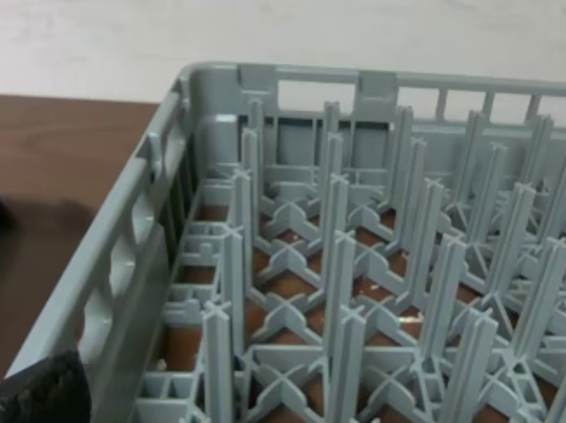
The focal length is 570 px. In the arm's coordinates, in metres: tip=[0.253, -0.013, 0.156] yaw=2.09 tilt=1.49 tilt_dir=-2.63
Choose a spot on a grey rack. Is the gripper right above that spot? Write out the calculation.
Grey rack: pixel (445, 259)
Spot straight below the gripper: below the picture
Gap right in the picture: about 0.052 m
Gap up in the picture: about 0.159 m
Picture right, in the arm's axes = (cos(yaw), sin(yaw)) = (cos(2.09), sin(2.09)) = (-0.496, 0.868)
Picture up, in the arm's axes = (-sin(yaw), cos(yaw)) = (-0.868, -0.496)
Move = gap right * picture right + gap up * picture up = 0.052 * (-0.496, 0.868) + 0.159 * (-0.868, -0.496) = (-0.164, -0.034) m
Goal = tip + move = (0.253, -0.013) + (-0.164, -0.034) = (0.089, -0.047) m
Length of the move = sqrt((-0.164)^2 + (-0.034)^2) = 0.167 m
Lined up (within 0.02 m)? 0.167 >= 0.02, so no
